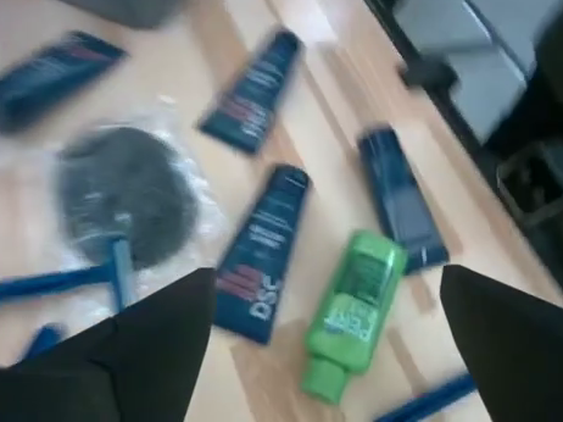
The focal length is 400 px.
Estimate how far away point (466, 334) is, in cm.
9.4
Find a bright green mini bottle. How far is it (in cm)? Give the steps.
Position in the image: (350, 312)
Opposite edges: (319, 306), (383, 329)
Size in pixels = sqrt((383 - 319)^2 + (329 - 306)^2) = 68 px
True size ≈ 3.8 cm
Distance = focal length * true size / size in pixels = 400 * 3.8 / 68 = 22.4 cm
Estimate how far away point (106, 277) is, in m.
0.21
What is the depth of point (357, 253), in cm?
23.6
